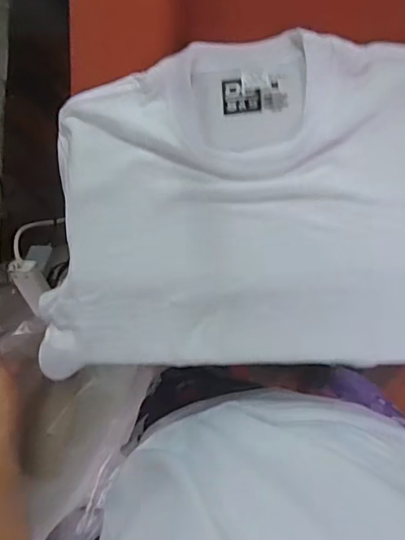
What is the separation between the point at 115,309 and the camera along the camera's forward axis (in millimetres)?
493

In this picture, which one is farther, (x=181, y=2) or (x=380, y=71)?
(x=181, y=2)

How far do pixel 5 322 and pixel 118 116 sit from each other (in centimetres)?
67.4

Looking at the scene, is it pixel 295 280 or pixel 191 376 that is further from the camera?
pixel 191 376

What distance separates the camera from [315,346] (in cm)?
49.8

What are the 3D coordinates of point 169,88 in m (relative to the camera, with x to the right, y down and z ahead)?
(-0.033, -0.185, 0.489)

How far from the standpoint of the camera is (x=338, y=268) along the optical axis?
1.600 feet

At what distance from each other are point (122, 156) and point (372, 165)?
0.797 ft

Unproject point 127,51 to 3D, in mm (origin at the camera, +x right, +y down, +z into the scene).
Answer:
(-79, -231, 508)

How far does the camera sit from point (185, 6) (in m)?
0.508

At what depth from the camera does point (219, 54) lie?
47.8 centimetres

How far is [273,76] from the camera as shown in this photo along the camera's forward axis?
47.3 centimetres

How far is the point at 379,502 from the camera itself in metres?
0.285

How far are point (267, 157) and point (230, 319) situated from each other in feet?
0.533

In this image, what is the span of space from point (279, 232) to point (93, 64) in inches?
10.23

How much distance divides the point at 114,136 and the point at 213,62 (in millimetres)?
123

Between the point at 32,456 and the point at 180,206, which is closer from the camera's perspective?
the point at 180,206

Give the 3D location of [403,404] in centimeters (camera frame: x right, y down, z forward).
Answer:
(53.5, 35.1, 135.1)

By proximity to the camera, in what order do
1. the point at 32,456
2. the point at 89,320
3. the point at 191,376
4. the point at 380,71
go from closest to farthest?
the point at 380,71 < the point at 89,320 < the point at 191,376 < the point at 32,456

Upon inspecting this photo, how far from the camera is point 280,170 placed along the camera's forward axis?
475 millimetres

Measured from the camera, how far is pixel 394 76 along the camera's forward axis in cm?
44.8

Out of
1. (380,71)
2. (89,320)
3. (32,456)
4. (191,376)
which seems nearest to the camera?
(380,71)

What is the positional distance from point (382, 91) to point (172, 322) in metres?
0.296
